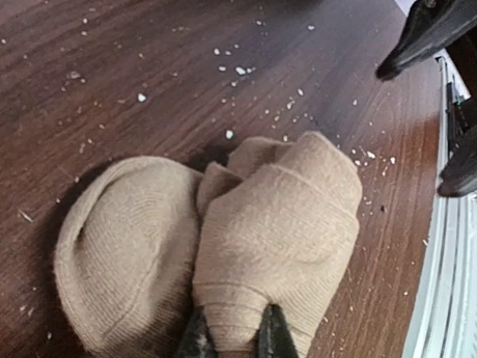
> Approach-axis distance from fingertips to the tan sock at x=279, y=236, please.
Around 0.5 inches.
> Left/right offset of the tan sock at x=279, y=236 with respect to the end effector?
Right by 0.5 inches.
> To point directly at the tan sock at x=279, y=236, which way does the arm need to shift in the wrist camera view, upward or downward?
Up.
